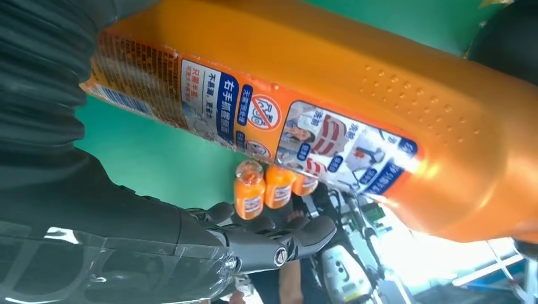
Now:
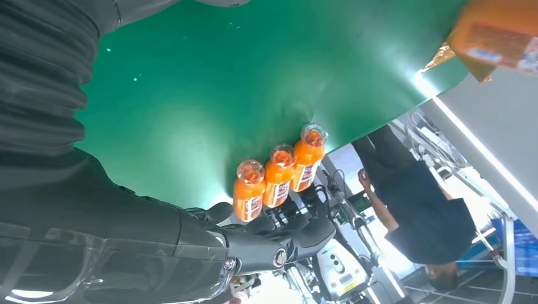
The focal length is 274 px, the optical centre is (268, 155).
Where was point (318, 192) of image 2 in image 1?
[331, 197]
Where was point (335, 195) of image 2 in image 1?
[348, 201]
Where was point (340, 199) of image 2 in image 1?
[352, 206]
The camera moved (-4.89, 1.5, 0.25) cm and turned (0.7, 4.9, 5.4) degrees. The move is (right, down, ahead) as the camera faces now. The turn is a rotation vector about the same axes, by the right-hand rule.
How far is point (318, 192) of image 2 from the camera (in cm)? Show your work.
Match in image 1: (331, 197)
Lens distortion: small
Corrected for the turn = (331, 197) rotated by (-0.7, -4.9, -5.4) degrees = (311, 195)
Disparity in x = 311 - 318 = -7 px, too small to triangulate
Estimated depth ~ 157.1 cm
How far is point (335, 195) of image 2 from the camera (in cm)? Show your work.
Match in image 1: (348, 201)
Lens distortion: small
Corrected for the turn = (348, 201) rotated by (-0.7, -4.9, -5.4) degrees = (327, 197)
Disparity in x = 327 - 335 = -8 px, too small to triangulate
Estimated depth ~ 154.6 cm
